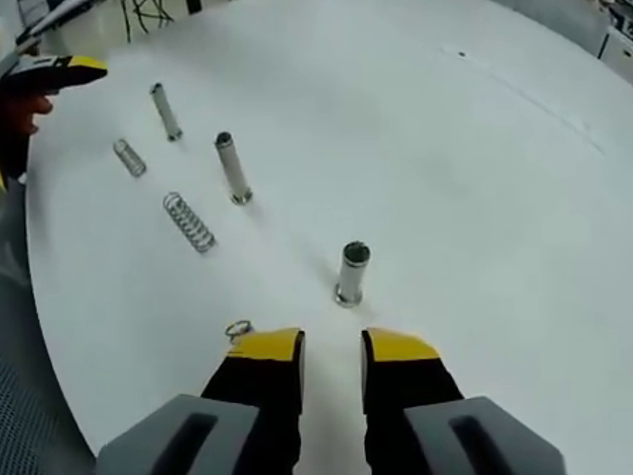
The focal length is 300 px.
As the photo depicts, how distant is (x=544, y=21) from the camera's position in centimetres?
60.9

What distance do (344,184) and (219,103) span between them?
0.17 meters

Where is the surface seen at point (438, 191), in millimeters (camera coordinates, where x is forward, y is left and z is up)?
(214, -94, 34)

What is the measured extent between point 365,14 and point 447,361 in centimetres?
54.8

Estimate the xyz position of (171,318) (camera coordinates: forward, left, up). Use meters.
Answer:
(0.167, 0.090, -0.053)

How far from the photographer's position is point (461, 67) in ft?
1.07

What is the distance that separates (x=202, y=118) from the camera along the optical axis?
0.27m

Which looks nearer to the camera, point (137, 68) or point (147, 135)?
point (147, 135)

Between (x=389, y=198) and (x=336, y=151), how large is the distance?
0.06m

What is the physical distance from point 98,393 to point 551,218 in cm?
36.8

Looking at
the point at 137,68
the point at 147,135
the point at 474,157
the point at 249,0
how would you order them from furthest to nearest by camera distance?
the point at 249,0 > the point at 137,68 > the point at 147,135 > the point at 474,157

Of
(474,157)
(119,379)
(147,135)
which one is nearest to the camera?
(119,379)

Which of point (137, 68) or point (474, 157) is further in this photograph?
point (137, 68)

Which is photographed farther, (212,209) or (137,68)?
(137,68)

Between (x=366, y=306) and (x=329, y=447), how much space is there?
8.6 cm

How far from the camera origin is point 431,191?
21.4 centimetres

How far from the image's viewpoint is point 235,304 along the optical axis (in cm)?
17.3

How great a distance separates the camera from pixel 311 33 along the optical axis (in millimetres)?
374

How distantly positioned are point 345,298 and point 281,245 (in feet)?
0.18

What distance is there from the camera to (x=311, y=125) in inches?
10.02

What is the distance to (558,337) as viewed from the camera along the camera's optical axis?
14.8cm

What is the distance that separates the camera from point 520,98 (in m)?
0.29

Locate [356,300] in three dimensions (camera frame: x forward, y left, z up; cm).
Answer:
(16.9, -2.3, -3.7)
